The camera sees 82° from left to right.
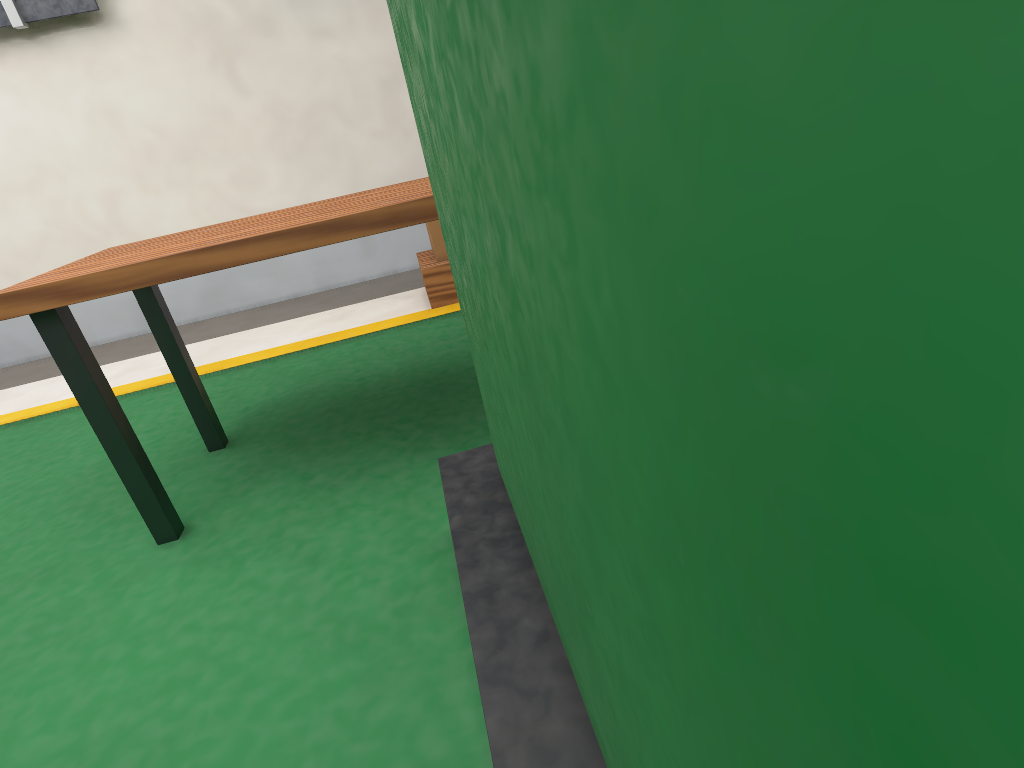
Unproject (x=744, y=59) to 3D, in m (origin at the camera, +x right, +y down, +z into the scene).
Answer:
(0.042, -0.059, 0.107)

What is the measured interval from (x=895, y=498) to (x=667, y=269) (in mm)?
85

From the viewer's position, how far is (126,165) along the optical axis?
3.94 m

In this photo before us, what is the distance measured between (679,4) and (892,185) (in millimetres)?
68

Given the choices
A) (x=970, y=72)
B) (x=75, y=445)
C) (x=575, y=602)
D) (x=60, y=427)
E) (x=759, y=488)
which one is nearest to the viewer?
(x=970, y=72)

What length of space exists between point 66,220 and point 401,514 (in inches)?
153.29

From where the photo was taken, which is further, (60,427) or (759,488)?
(60,427)

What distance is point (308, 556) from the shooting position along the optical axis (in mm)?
1512

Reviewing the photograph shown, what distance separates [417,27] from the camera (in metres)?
0.61

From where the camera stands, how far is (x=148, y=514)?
1656mm

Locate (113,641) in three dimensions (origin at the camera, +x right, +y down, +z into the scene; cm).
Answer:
(-92.2, 59.6, 136.5)

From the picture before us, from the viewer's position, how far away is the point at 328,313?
3.75 m

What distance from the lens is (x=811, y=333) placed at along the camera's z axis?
0.11 metres

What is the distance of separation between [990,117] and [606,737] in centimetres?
67.8

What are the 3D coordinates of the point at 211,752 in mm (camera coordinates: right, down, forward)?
(-535, 656, 1051)

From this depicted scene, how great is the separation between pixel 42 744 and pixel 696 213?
156.3 centimetres

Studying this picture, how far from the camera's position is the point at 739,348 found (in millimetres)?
136

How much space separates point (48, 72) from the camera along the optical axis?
3672 millimetres

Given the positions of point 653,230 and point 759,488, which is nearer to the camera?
point 759,488

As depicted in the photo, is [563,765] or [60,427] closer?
[563,765]

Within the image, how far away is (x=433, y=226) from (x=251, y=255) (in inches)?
76.64

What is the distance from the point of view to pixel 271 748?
1.03 meters

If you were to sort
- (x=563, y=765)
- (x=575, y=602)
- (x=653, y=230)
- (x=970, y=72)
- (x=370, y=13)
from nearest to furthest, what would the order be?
(x=970, y=72) < (x=653, y=230) < (x=575, y=602) < (x=563, y=765) < (x=370, y=13)
